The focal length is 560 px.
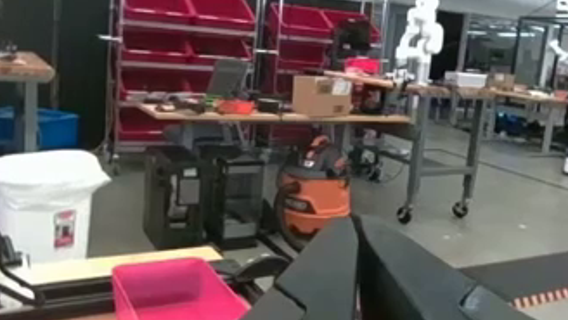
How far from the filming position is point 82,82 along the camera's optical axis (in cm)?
399.9

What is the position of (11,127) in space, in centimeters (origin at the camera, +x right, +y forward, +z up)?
(-157.5, 323.5, 19.2)

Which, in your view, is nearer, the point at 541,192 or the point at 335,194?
the point at 335,194

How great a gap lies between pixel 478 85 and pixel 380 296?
386.0cm

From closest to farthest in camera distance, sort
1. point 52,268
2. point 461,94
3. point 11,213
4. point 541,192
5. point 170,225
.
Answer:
1. point 52,268
2. point 11,213
3. point 170,225
4. point 461,94
5. point 541,192

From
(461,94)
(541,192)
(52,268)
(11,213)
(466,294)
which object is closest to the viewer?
(466,294)

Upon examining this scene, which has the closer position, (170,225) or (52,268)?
(52,268)

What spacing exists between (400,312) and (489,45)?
605.0 centimetres

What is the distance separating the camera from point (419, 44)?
3483mm

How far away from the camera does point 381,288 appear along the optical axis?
0.084 m

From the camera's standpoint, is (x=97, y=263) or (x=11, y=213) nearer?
(x=97, y=263)

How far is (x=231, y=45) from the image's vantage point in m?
4.377

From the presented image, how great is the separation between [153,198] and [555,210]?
309.3 cm

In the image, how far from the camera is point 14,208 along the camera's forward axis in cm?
213.6

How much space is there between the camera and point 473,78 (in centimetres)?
374.3

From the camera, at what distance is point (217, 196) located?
119.25 inches

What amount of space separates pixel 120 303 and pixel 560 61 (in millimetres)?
5821

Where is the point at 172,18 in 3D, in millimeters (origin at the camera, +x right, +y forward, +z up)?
(-825, 4109, 1055)

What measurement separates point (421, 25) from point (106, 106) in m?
2.298

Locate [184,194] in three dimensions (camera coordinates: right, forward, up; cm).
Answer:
(-52.0, 294.6, -18.0)

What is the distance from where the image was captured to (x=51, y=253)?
2311 millimetres

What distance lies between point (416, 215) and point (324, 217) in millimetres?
952

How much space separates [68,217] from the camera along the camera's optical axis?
7.507 feet
